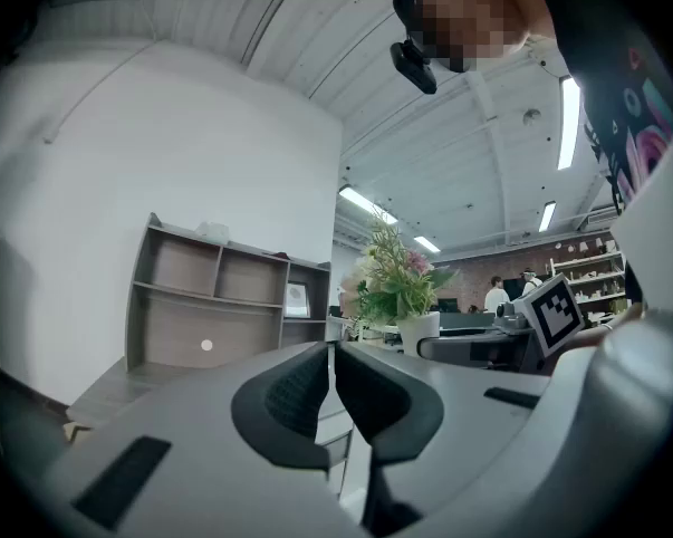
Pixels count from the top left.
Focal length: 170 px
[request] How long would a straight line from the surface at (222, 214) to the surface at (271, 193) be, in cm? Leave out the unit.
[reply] 44
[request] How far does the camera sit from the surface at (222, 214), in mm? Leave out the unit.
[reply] 1002
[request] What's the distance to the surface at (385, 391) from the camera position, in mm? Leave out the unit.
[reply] 67
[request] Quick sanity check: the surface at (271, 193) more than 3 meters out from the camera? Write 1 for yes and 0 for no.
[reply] 0
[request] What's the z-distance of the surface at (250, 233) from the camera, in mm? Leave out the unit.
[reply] 1141
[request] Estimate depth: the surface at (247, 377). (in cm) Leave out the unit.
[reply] 6
